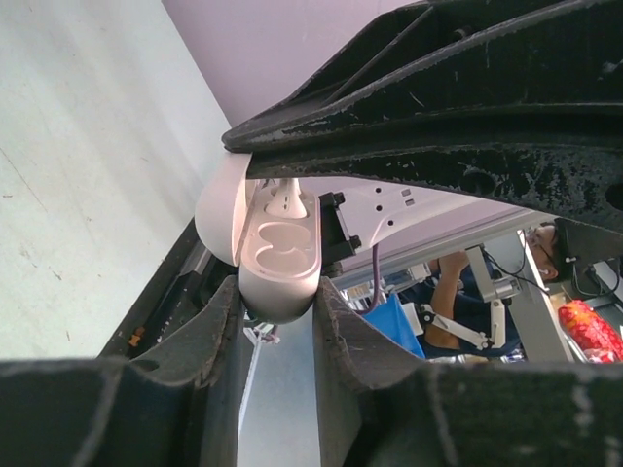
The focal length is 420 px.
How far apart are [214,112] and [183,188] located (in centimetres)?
21.9

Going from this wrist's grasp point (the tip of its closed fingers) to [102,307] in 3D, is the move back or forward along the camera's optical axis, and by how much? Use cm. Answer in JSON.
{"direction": "forward", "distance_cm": 14.1}

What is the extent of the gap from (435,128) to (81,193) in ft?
0.941

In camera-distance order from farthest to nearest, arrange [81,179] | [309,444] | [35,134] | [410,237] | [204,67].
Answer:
[410,237], [204,67], [309,444], [81,179], [35,134]

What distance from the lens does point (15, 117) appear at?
10.88 inches

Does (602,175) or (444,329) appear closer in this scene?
(602,175)

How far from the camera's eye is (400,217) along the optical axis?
40.9 centimetres

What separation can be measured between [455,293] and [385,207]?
1.205 metres

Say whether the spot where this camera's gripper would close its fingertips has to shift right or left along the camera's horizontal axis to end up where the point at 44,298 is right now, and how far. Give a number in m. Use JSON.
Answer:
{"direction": "left", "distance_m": 0.156}

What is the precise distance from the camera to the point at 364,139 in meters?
0.123

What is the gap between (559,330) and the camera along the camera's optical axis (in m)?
0.848

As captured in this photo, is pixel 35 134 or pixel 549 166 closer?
pixel 549 166

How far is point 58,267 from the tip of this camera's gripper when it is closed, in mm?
198

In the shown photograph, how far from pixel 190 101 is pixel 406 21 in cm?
47.4

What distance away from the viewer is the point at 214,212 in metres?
0.113

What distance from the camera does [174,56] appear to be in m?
0.570

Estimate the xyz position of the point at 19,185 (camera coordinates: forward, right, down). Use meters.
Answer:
(0.261, -0.191, -0.032)

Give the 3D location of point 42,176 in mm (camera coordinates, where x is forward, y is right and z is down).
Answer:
(281, -188, -40)

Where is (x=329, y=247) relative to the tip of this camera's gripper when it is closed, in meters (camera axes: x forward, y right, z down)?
(0.261, 0.027, -0.004)

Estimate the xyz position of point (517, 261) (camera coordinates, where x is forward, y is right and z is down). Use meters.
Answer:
(0.883, 0.423, 0.057)

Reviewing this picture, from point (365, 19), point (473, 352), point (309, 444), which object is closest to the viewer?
point (309, 444)

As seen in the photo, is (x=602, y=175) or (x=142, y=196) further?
(x=142, y=196)

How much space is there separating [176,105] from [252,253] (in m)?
0.459

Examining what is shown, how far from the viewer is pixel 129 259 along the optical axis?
1.104 ft

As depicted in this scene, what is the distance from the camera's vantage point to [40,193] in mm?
274

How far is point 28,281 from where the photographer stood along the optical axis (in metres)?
0.243
